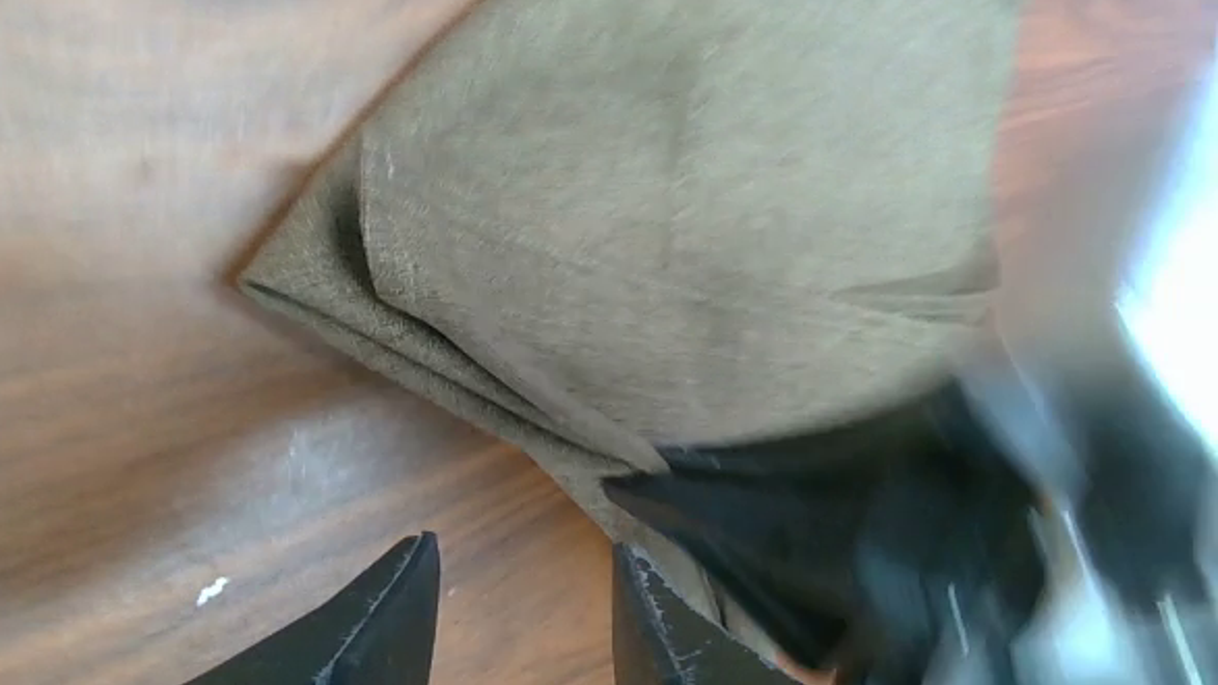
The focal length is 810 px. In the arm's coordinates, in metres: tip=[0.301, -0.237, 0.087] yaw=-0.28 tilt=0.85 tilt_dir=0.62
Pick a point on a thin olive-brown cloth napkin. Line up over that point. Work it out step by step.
Thin olive-brown cloth napkin: at (667, 202)
Spot straight below the gripper: (358, 468)
Gap right in the image ≈ 0.105 m
Gap up in the image ≈ 0.071 m
Image right, in the arm's axes = (cos(yaw), sin(yaw)) = (cos(-0.28), sin(-0.28)) = (0.961, -0.276)
Image up, in the arm's axes = (-sin(yaw), cos(yaw)) = (0.276, 0.961)
Move = gap right × image right + gap up × image up = 0.105 × (0.961, -0.276) + 0.071 × (0.276, 0.961) = (0.121, 0.039) m
New position = tip + move = (0.301, -0.237) + (0.121, 0.039) = (0.422, -0.198) m
Distance to move = √(0.121² + 0.039²) = 0.127 m
Lined up already (within 0.02 m)? 0.127 ≥ 0.02, so no
